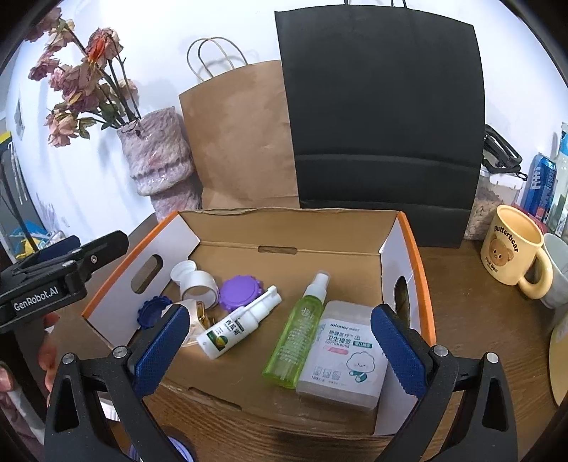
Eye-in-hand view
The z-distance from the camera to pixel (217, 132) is 313 mm.
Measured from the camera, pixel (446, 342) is 155 mm away.
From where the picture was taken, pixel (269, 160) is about 309 mm away.
